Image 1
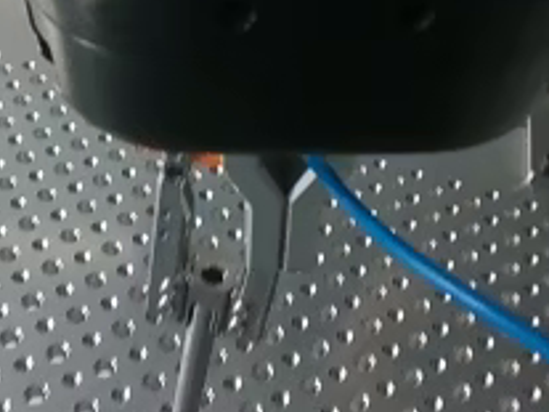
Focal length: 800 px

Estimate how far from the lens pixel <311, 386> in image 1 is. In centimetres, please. 33.0 cm.
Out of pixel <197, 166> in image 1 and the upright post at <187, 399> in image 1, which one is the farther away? Pixel <197, 166> in image 1.
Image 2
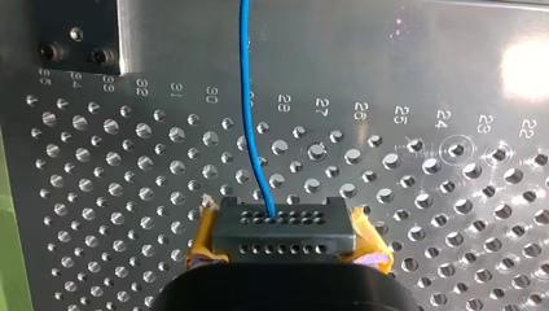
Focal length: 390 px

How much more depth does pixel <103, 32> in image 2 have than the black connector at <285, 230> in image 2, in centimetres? 9.8 cm.
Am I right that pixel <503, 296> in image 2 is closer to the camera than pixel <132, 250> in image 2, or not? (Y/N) Y.
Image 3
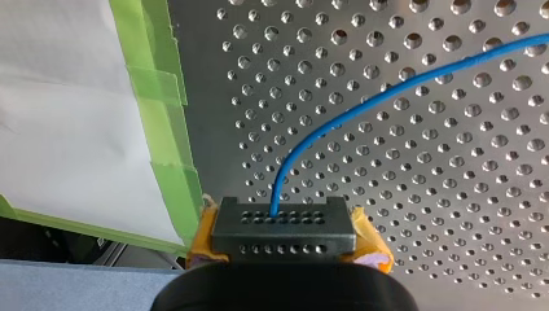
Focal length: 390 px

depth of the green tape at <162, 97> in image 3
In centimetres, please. 29.4 cm.
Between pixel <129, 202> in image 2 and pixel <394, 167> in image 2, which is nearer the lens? Pixel <394, 167> in image 2.
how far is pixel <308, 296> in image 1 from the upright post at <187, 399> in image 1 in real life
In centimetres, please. 13.1 cm.
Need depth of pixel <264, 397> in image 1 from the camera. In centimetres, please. 31.9 cm.
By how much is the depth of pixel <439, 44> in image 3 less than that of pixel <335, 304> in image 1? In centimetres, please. 14.6 cm.
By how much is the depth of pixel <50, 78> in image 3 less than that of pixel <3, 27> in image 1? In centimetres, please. 14.4 cm.
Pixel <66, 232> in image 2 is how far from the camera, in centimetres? 26.0 cm.
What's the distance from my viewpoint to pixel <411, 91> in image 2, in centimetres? 19.4 cm.
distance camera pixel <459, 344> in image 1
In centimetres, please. 35.7 cm.
